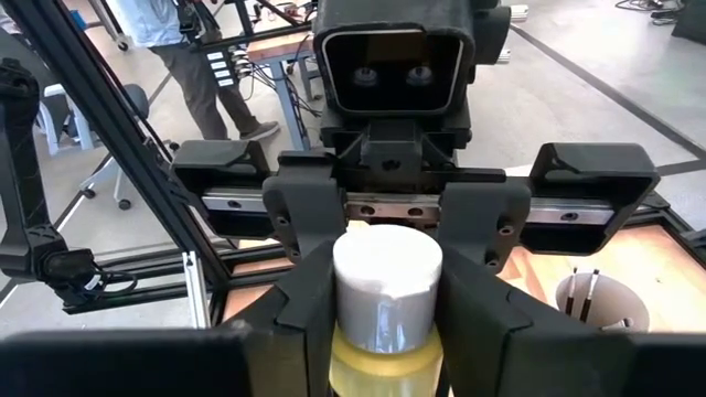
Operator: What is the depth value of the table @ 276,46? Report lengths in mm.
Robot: 1570 mm.
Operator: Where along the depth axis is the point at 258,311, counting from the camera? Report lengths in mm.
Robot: 64 mm.
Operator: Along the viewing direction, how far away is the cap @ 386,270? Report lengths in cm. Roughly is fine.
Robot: 8 cm.
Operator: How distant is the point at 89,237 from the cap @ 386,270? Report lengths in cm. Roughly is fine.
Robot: 256 cm.
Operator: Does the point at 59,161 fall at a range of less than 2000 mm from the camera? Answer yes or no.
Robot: No.
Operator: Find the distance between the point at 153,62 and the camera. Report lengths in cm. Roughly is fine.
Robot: 418 cm.
